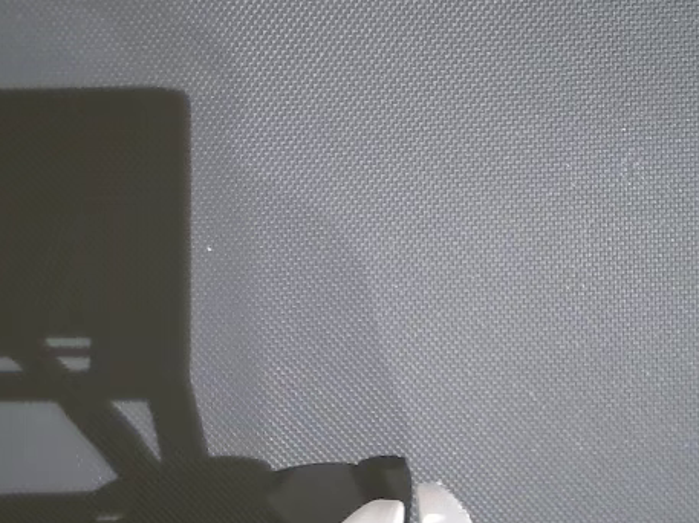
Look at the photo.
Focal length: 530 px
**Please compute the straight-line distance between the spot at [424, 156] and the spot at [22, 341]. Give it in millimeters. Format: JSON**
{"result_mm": 86}

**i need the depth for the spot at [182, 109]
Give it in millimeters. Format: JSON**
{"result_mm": 105}

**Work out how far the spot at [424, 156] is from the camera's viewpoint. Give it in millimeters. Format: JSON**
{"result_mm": 108}

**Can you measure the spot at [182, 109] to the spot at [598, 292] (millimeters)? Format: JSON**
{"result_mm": 90}

